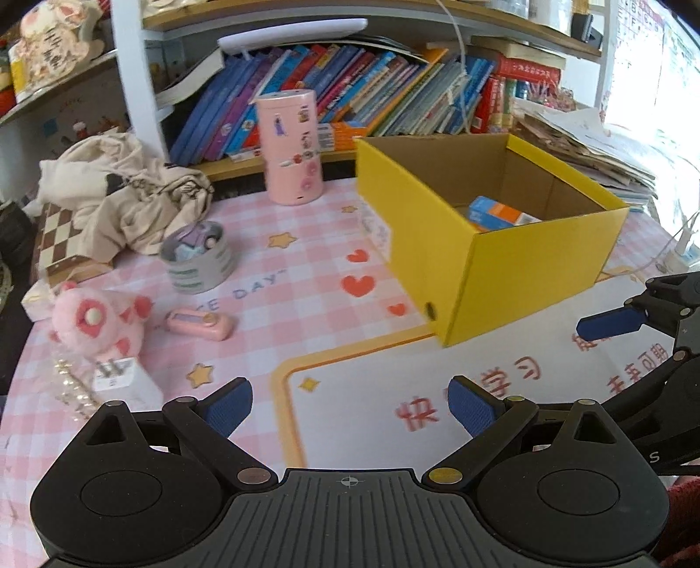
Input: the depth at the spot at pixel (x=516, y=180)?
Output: 41.0 centimeters
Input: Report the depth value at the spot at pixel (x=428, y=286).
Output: 27.5 centimeters
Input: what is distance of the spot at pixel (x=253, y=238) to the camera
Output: 40.3 centimeters
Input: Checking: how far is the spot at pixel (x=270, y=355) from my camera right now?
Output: 27.5 centimeters
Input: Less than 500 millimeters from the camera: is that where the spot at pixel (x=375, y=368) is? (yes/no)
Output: yes
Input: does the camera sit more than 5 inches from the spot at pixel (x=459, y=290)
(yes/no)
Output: yes
